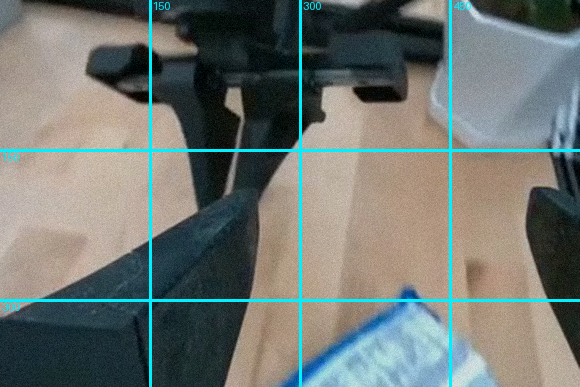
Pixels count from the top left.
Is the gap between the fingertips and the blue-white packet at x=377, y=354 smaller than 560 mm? Yes.
